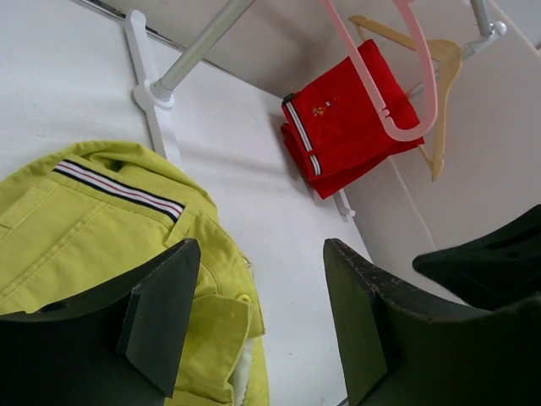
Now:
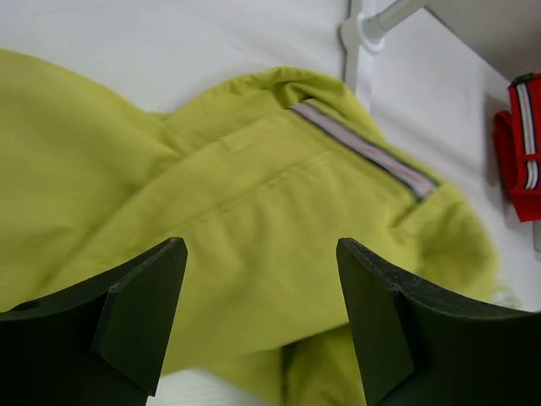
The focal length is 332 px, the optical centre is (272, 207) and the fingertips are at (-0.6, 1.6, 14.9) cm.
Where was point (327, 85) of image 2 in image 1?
[126, 148]
